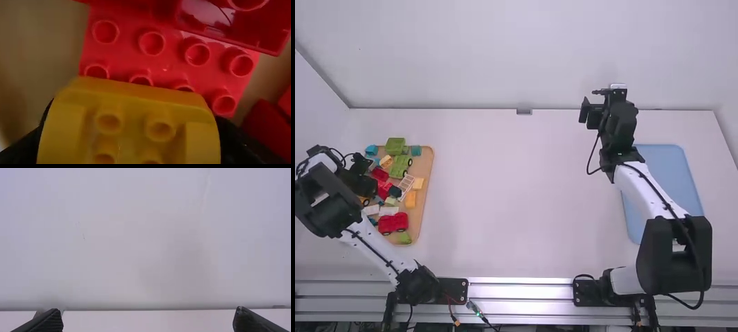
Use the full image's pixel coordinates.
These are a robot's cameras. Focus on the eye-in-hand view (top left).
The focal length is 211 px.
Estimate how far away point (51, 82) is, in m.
0.098
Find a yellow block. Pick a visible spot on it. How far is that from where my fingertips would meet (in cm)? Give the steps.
Where the fingertips would meet: at (135, 130), depth ≈ 9.5 cm
Yellow block: at (130, 98), depth ≈ 6.6 cm
Ahead = object depth - fingertip depth = 6.6 - 9.5 = -2.9 cm
Right of the fingertips ≈ -0.2 cm
Down from the fingertips ≈ -2.1 cm
Straight-line distance = sqrt(ahead^2 + right^2 + down^2) = sqrt((-2.9)^2 + (-0.2)^2 + (-2.1)^2) = 3.6 cm
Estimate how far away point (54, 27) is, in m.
0.090
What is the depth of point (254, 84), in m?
0.095
